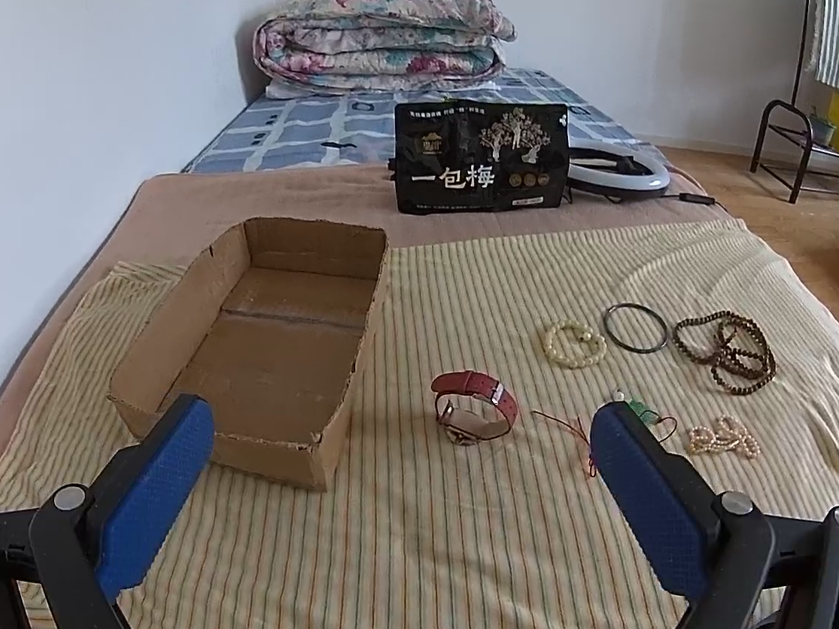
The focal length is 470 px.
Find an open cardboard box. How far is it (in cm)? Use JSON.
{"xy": [259, 346], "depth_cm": 40.5}
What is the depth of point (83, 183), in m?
0.535
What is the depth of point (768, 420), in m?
0.302
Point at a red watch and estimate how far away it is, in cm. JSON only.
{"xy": [475, 415], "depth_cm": 33.9}
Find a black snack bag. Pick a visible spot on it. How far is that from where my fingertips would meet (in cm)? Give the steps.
Where the fingertips would meet: pixel (395, 391), depth ≈ 13.1 cm
Black snack bag: pixel (482, 157), depth ≈ 59.4 cm
Forward = object depth - fingertip depth = 59.4 - 13.1 = 46.3 cm
Right of the fingertips ≈ 11.4 cm
Down from the fingertips ≈ -18.4 cm
Total distance = sqrt(forward^2 + right^2 + down^2) = sqrt(46.3^2 + 11.4^2 + (-18.4)^2) = 51.1 cm
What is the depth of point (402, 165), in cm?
58.8
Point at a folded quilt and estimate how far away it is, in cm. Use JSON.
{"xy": [384, 37], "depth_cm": 119.6}
